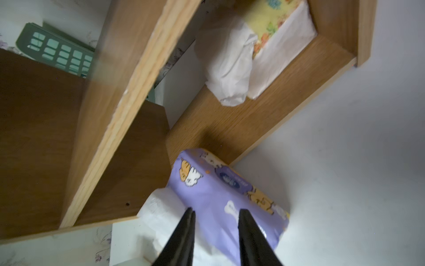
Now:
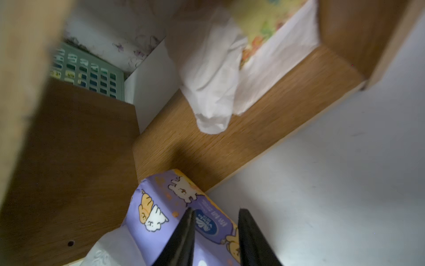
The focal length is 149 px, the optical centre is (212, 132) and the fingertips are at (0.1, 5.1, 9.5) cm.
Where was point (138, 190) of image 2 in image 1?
[178, 159]
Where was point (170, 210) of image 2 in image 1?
[204, 169]
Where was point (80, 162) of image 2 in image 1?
[128, 148]
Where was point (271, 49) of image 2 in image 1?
[276, 41]
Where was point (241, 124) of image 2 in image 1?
[256, 106]
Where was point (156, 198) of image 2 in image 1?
[192, 162]
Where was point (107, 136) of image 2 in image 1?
[145, 130]
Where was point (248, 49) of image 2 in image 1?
[258, 43]
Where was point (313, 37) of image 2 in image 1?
[309, 29]
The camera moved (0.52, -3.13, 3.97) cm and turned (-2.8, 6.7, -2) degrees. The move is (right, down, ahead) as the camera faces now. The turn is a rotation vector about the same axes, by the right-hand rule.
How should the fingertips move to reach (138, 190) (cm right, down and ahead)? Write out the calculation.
In image 1: (178, 159)
Lens distortion: small
With the camera's turn undone = (178, 159) rotated by (2.8, -6.7, 2) degrees = (159, 151)
Parallax in y = 151 − 190 = -39 px
Pixels from centre = 151 − 132 = 19 px
Depth = (focal length × move down − pixels from centre × move ahead) / parallax = (149 × (-3.13) − 19 × 3.97) / (-39) = (-466.37 − 75.43) / (-39) = -541.8 / (-39) = 13.9 cm
Right of the camera ≈ -6.9 cm
Down from the camera ≈ 5.1 cm
From the fingertips = (right, down, depth) − fingertips = (-6.9, 5.1, 13.9) − (0.1, 5.1, 9.5) = (-7.0, 0.0, 4.4) cm
Between the fingers? no
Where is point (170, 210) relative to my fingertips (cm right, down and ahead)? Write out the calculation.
In image 1: (204, 169)
Lens distortion: small
With the camera's turn undone = (204, 169) rotated by (2.8, -6.7, 2) degrees = (185, 161)
Parallax in y = 161 − 210 = -49 px
Pixels from centre = 161 − 132 = 29 px
Depth = (focal length × move down − pixels from centre × move ahead) / parallax = (149 × (-3.13) − 29 × 3.97) / (-49) = (-466.37 − 115.13) / (-49) = -581.5 / (-49) = 11.9 cm
Right of the camera ≈ -3.4 cm
Down from the camera ≈ 5.8 cm
From the fingertips = (right, down, depth) − fingertips = (-3.4, 5.8, 11.9) − (0.1, 5.1, 9.5) = (-3.5, 0.7, 2.4) cm
Between the fingers? no
